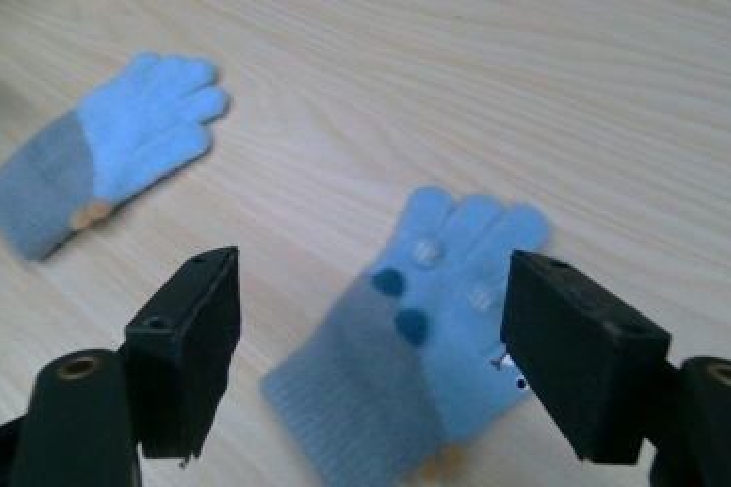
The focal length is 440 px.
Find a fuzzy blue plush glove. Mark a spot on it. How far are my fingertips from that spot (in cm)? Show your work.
Where the fingertips would meet: at (363, 269), depth ≈ 11.2 cm
Fuzzy blue plush glove: at (130, 134), depth ≈ 22.8 cm
Ahead = object depth - fingertip depth = 22.8 - 11.2 = 11.6 cm
Right of the fingertips ≈ -11.1 cm
Down from the fingertips ≈ -6.3 cm
Distance = √(ahead² + right² + down²) = √(11.6² + (-11.1)² + (-6.3)²) = 17.2 cm
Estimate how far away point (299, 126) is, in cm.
22.9
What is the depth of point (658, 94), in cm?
20.9
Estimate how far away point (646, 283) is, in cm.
17.4
